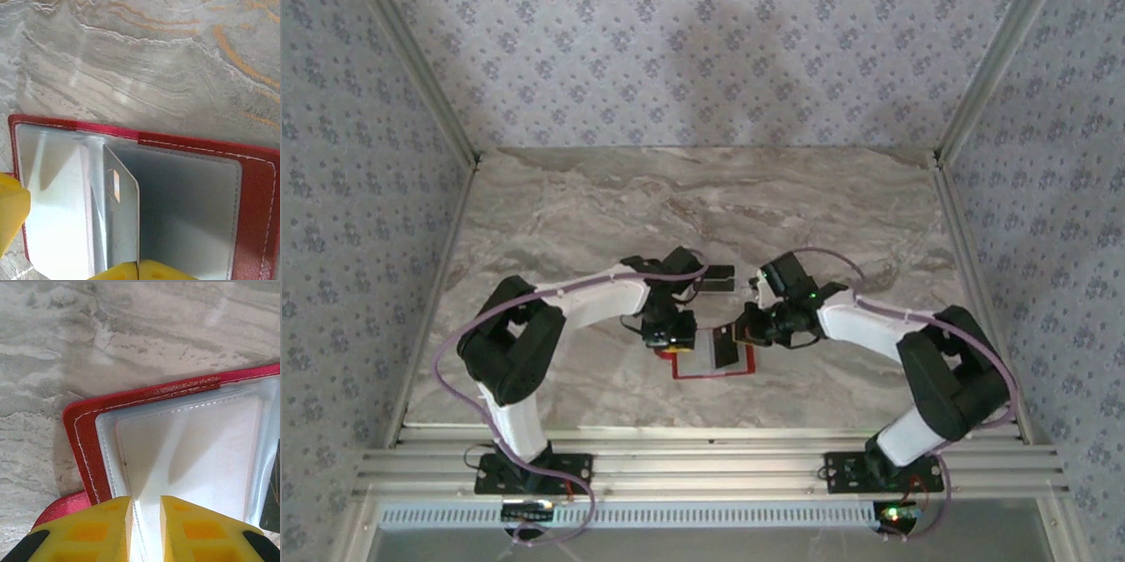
Give the depth of the pale credit card at [123, 211] relative to the camera.
[1] 6.4 cm
[2] 3.1 cm
[3] 28.1 cm
[4] 13.4 cm
[4]
Is the pale credit card at [123, 211] left or right of the gripper, and by how much?
Left by 0.6 cm
